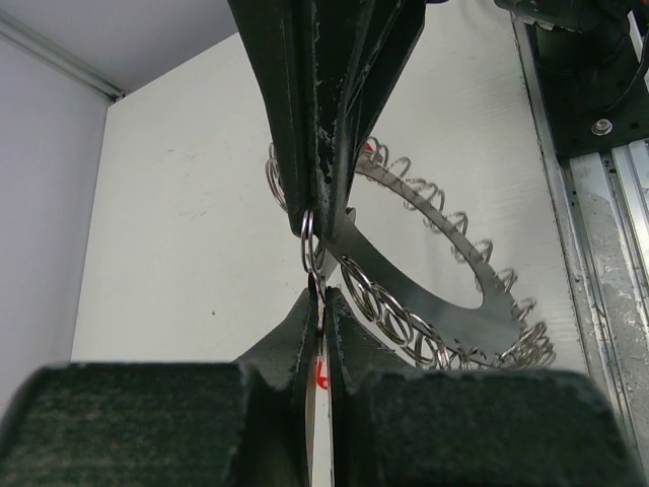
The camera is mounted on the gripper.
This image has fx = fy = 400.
Compare pixel column 24, row 123 with pixel column 561, row 324: which one is closer to the camera? Use a full sentence. Answer: In the comparison between pixel column 24, row 123 and pixel column 561, row 324, the closer to the camera is pixel column 561, row 324.
What's the distance from my viewpoint to pixel column 189, row 142? Use a full sentence. Answer: From the lens, pixel column 189, row 142 is about 60.4 cm away.
Tell me how far into the scene pixel column 159, row 64 sits, measured from the camera. Use a full sentence. Answer: Seen from the camera, pixel column 159, row 64 lies at a depth of 74.6 cm.
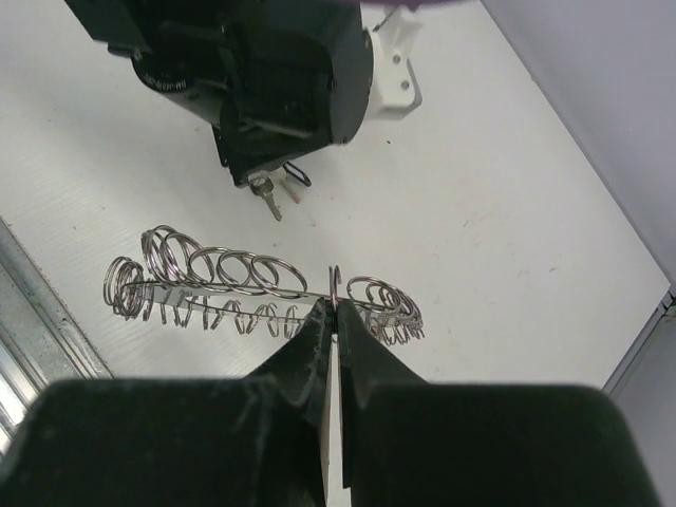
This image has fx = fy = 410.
Compare pixel column 141, row 226 with pixel column 596, row 324: which one is closer to the camera? Use a full sentence. Answer: In the comparison between pixel column 141, row 226 and pixel column 596, row 324, the closer to the camera is pixel column 141, row 226.
What's the distance from my viewpoint to pixel column 4, row 348? Use a full sentence. Answer: From the lens, pixel column 4, row 348 is about 32.6 cm away.
Tell me how far into the scene pixel column 573, row 373 sits, measured from the camera. Use a full sentence. Answer: Seen from the camera, pixel column 573, row 373 lies at a depth of 52.8 cm.
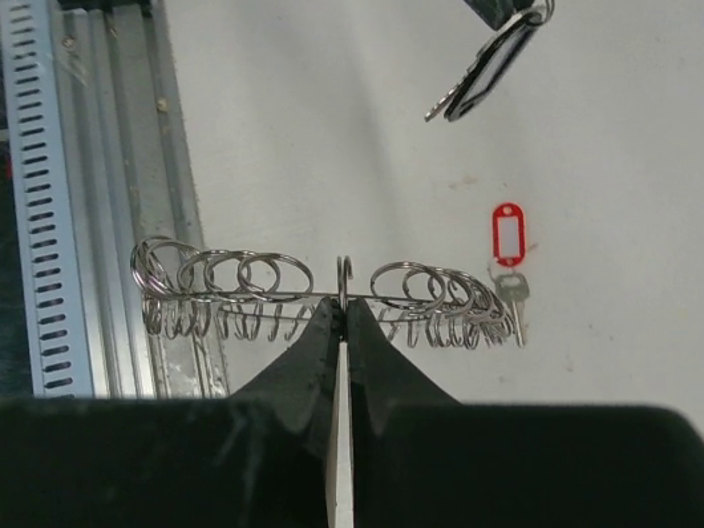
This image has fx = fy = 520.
Compare pixel column 517, row 357 with pixel column 593, row 3: which one is closer to the camera? Use a full sentence. Answer: In the comparison between pixel column 517, row 357 and pixel column 593, row 3, the closer to the camera is pixel column 517, row 357.
What's the distance from my viewpoint to pixel column 672, row 189? Use a full sentence. Answer: From the lens, pixel column 672, row 189 is about 39.9 cm away.
Tell me how far into the scene pixel column 176, row 378 sits, measured from the camera. Use a full sentence. Answer: Seen from the camera, pixel column 176, row 378 lies at a depth of 35.5 cm.
